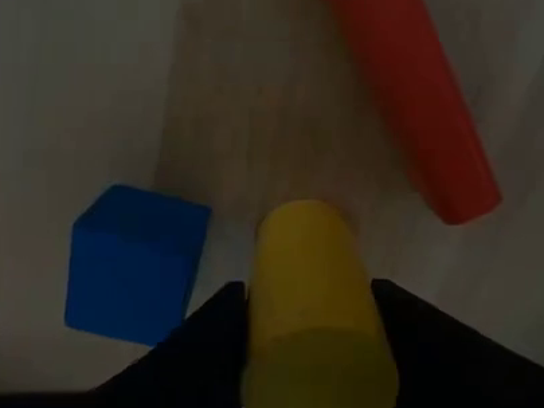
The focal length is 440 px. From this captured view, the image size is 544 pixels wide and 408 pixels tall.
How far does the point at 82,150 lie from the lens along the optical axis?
120 millimetres

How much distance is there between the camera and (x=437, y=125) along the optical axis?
0.298 feet

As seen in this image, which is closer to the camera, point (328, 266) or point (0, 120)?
point (328, 266)

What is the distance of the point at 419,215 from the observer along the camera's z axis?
126 millimetres

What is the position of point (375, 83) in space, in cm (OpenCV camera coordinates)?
(2.2, -2.5, 9.3)

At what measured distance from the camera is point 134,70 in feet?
0.366

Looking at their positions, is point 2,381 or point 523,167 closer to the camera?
point 523,167

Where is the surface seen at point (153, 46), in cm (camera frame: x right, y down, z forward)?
(-2.9, -3.9, 11.0)

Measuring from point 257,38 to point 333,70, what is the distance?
0.021 meters

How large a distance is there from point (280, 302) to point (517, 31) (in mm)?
88

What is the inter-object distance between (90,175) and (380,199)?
3.25 inches

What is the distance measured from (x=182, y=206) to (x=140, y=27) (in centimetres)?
4.6

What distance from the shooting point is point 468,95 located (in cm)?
11.3

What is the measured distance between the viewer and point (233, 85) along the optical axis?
113 mm

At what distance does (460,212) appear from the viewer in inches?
3.88

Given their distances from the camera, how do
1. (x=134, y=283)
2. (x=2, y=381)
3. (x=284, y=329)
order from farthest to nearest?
1. (x=2, y=381)
2. (x=134, y=283)
3. (x=284, y=329)

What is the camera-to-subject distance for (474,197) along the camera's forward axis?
9.7 centimetres

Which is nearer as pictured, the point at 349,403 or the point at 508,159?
the point at 349,403

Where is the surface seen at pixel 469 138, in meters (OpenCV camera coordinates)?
(0.042, -0.014, 0.092)

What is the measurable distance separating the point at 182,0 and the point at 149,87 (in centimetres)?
2.3

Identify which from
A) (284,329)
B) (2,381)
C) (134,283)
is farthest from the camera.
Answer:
(2,381)

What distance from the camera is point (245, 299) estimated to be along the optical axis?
0.294ft
